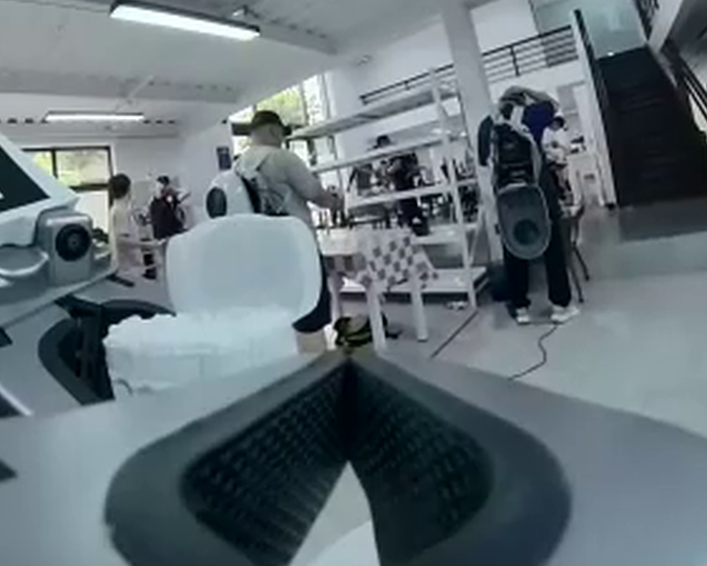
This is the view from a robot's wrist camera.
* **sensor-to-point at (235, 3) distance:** 2.46 metres
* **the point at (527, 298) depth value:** 2.67 metres
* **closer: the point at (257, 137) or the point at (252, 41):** the point at (257, 137)
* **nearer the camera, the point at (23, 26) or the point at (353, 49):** the point at (23, 26)
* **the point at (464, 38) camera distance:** 2.72 metres
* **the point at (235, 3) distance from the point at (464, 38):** 2.01 metres
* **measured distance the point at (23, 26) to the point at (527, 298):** 4.37 metres
